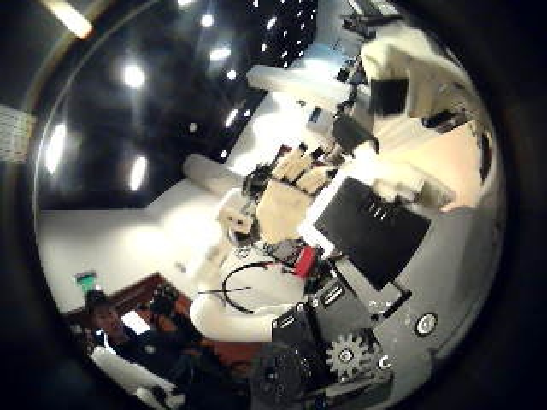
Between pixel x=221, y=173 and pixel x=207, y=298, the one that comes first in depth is pixel x=207, y=298.
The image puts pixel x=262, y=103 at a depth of 421 centimeters.
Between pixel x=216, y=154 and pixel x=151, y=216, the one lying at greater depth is pixel x=216, y=154.
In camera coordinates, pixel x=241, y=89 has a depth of 322 centimeters.
